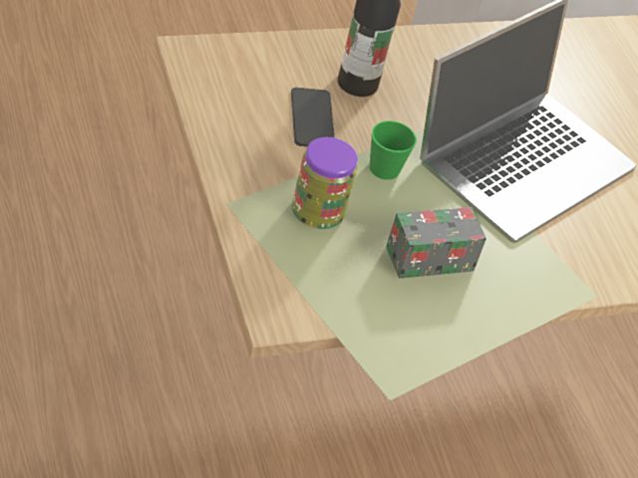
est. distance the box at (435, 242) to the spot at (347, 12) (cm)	167
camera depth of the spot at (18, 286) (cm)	289
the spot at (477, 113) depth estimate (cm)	243
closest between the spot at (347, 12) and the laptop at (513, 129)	laptop at (513, 129)
